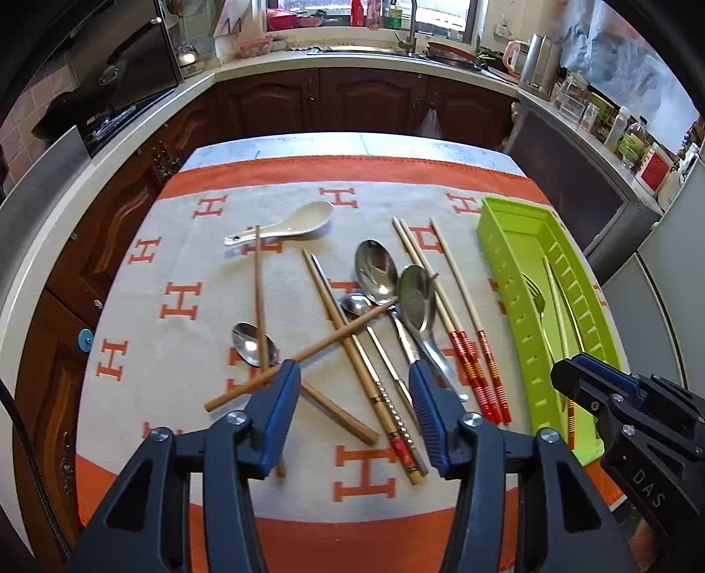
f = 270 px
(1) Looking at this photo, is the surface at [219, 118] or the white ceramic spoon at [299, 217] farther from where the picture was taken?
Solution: the surface at [219, 118]
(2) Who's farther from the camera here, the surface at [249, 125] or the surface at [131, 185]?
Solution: the surface at [249, 125]
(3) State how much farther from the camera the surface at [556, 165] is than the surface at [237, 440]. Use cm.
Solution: approximately 52.8 cm
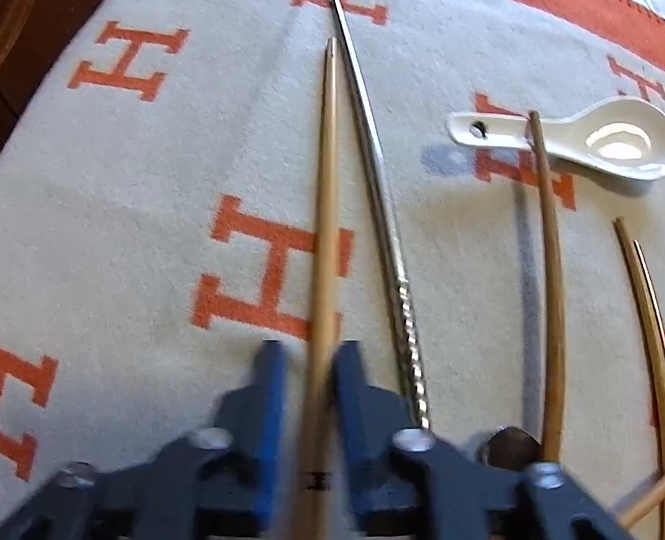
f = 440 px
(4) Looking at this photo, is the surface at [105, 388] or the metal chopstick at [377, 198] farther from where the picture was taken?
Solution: the metal chopstick at [377, 198]
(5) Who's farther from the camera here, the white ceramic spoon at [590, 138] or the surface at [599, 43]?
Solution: the surface at [599, 43]
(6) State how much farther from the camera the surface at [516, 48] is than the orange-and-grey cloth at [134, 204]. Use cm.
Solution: approximately 4.2 cm
